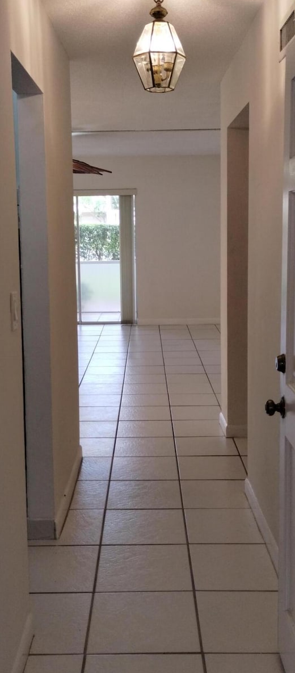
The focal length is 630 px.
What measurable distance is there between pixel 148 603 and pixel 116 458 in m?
1.58

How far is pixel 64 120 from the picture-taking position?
3419 mm

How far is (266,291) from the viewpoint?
112 inches

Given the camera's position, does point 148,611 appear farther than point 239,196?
No

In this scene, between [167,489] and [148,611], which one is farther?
[167,489]

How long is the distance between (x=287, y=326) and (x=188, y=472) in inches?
80.9

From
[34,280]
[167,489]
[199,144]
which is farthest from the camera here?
[199,144]

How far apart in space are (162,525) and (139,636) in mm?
853

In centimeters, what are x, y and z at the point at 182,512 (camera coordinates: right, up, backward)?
(18, -89, -324)

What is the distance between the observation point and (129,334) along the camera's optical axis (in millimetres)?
8767

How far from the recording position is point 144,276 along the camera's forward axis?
9.34 meters

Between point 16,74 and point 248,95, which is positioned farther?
point 248,95

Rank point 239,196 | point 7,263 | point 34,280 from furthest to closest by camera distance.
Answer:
point 239,196, point 34,280, point 7,263

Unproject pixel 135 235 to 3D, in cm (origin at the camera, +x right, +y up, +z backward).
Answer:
(-18, 147, -928)

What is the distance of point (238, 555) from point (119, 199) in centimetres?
716

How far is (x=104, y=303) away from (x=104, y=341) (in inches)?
68.4

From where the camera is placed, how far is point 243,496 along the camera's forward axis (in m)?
3.44

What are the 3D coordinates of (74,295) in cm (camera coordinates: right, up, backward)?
(-45, 25, -389)

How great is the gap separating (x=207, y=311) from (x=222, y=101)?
5.34m

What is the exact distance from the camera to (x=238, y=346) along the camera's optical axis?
437cm

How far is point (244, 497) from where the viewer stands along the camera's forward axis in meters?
3.43

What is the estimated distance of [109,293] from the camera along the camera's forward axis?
32.2ft

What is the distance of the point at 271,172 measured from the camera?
2692mm
